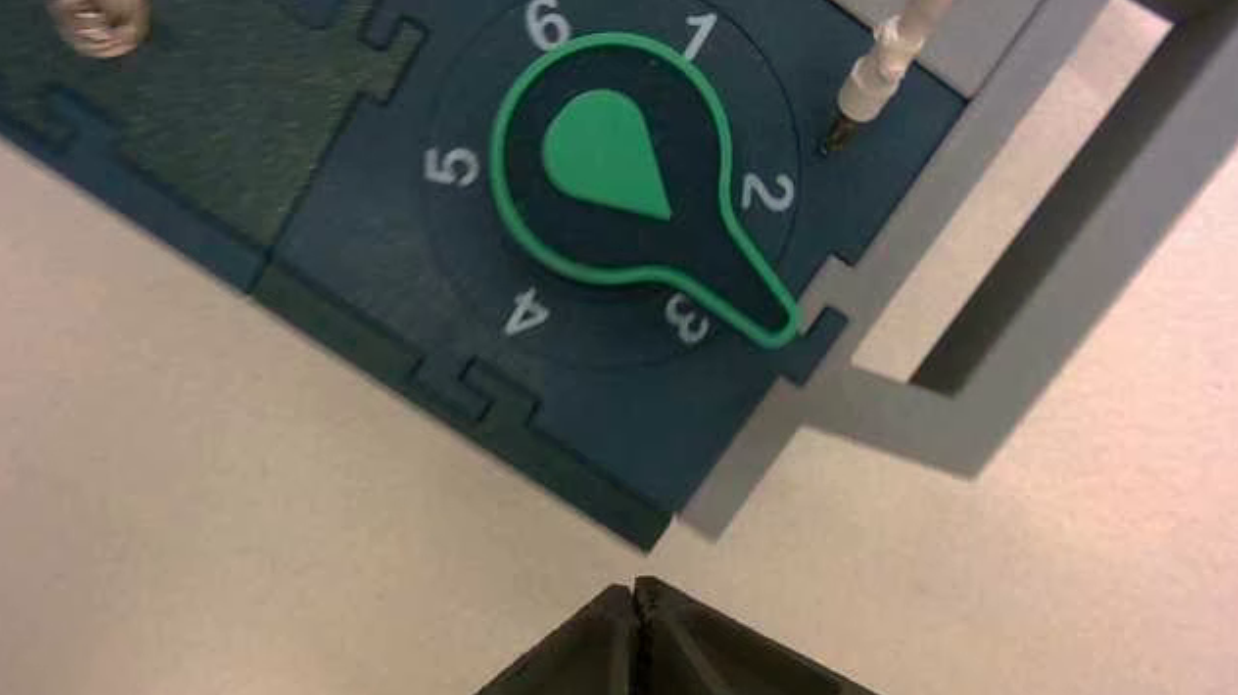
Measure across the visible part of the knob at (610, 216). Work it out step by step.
Physical size ≈ 3.7 cm
Edges: (525, 248), (729, 173)
Size in pixels = √((729 − 525)² + (248 − 173)²) = 217 px
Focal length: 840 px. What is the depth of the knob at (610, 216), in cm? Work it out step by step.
Depth = focal length × physical size ÷ size in pixels = 840 × 3.7 ÷ 217 = 14.3 cm
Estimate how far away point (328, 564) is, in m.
0.27
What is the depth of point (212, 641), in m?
0.28
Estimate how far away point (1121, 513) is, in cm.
25.7
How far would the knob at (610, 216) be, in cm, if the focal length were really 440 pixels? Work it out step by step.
Depth = focal length × physical size ÷ size in pixels = 440 × 3.7 ÷ 217 = 7.5 cm
